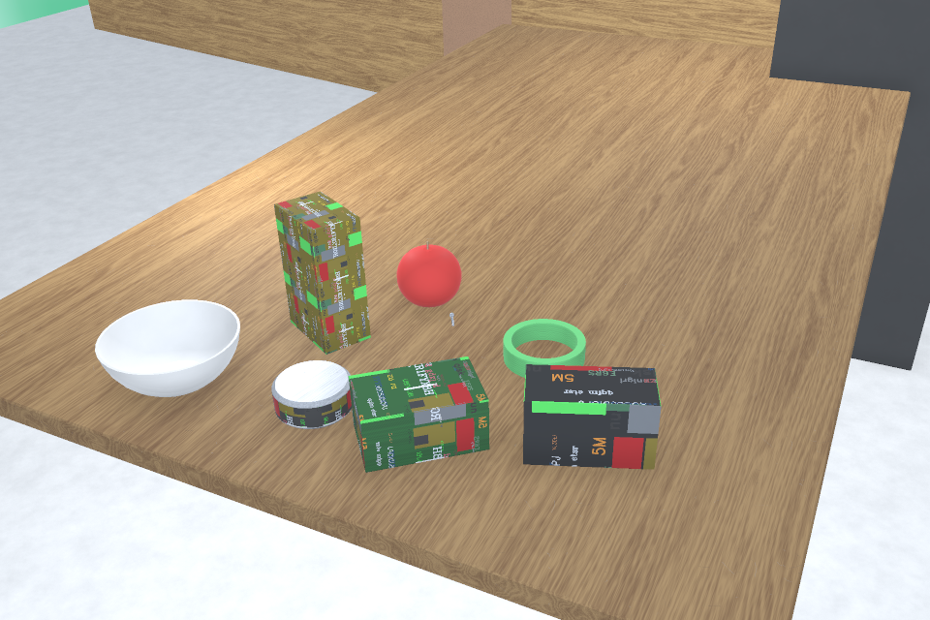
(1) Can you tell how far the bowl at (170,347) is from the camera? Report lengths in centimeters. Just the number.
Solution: 106.5
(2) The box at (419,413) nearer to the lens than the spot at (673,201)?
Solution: Yes
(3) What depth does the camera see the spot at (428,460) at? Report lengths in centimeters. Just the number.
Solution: 89.6
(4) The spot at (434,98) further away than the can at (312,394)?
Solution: Yes
